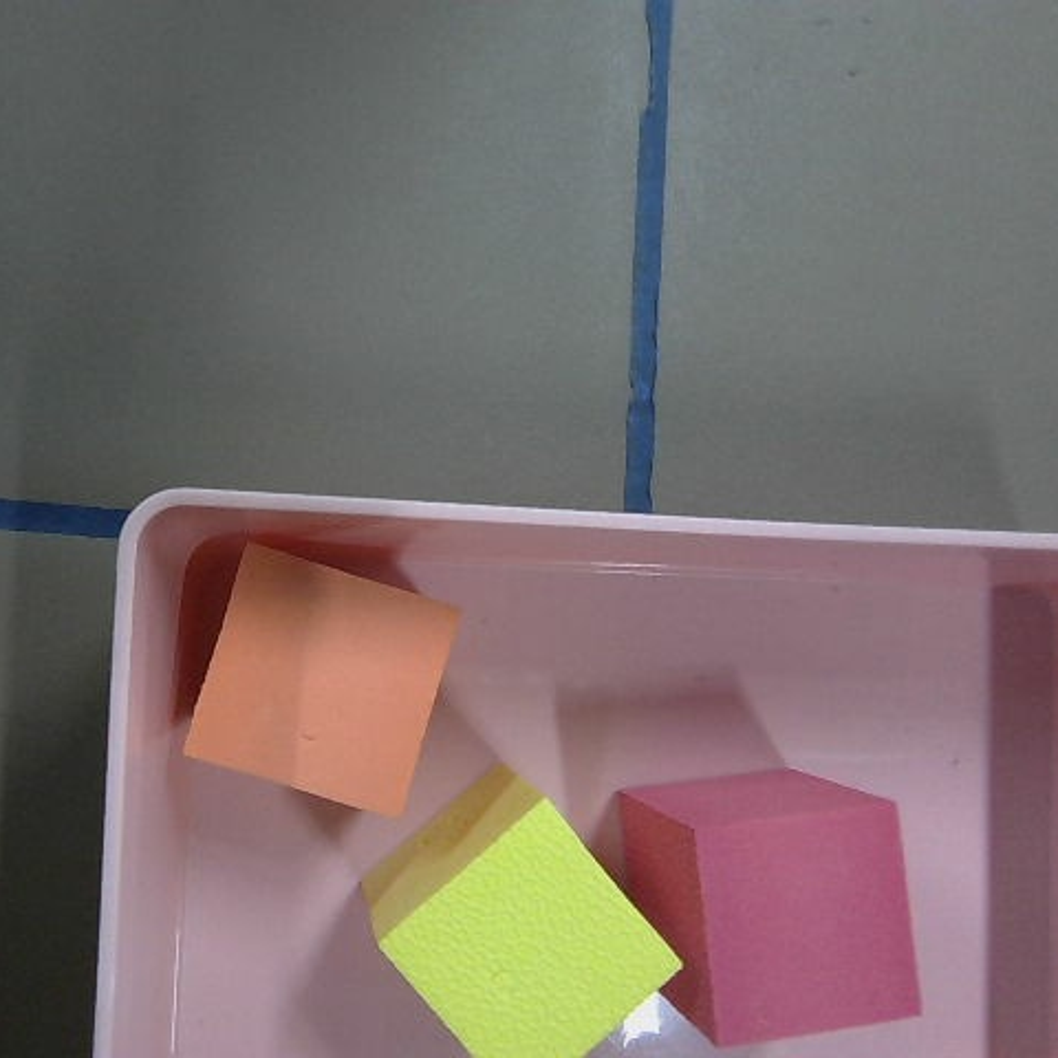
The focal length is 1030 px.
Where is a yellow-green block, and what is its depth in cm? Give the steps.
Position in the image: (499, 915)
Edges: (430, 1003), (597, 862)
Apparent size = √((597 − 430)² + (1003 − 862)²) = 219 px
Physical size ≈ 5.9 cm
Distance = focal length × physical size / apparent size = 1030 × 5.9 / 219 = 27.7 cm
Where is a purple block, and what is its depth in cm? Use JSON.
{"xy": [763, 871], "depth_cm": 29.1}
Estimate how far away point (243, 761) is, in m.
0.281
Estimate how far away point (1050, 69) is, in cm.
38.3
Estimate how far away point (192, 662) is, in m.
0.328
